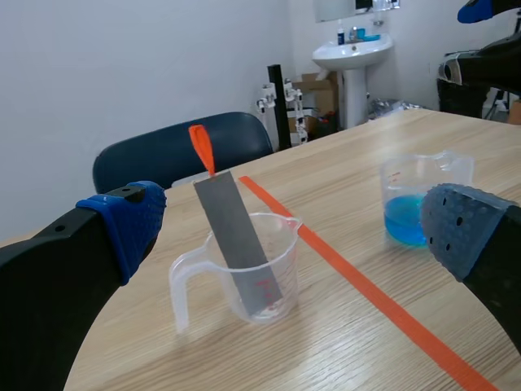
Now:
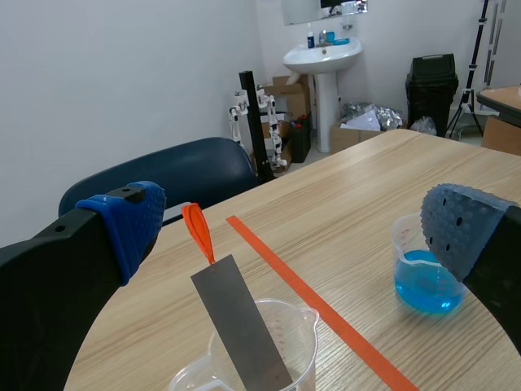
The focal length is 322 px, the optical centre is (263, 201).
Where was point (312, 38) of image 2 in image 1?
[342, 35]
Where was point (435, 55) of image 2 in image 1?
[467, 51]
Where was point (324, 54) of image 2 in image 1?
[353, 50]
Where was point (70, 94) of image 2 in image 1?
[109, 77]
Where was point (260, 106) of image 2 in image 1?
[287, 99]
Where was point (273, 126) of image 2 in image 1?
[300, 120]
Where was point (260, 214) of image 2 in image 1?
[270, 174]
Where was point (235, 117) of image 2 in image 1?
[262, 109]
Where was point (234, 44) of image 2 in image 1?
[264, 40]
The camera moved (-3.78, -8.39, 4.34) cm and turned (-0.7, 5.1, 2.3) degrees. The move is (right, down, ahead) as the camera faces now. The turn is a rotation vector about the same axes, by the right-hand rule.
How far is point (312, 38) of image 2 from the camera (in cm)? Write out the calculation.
Same point in image 1: (342, 35)
Lens distortion: small
With the camera's turn undone = (342, 35) rotated by (0.7, -5.1, -2.3) degrees = (306, 30)
Shift in y = 30 − 38 = -8 px, too small to triangulate
Depth ≈ 237.4 cm
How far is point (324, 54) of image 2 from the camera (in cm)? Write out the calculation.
Same point in image 1: (353, 50)
Lens distortion: small
With the camera's turn undone = (353, 50) rotated by (0.7, -5.1, -2.3) degrees = (317, 45)
Shift in y = 45 − 54 = -9 px, too small to triangulate
Depth ≈ 222.1 cm
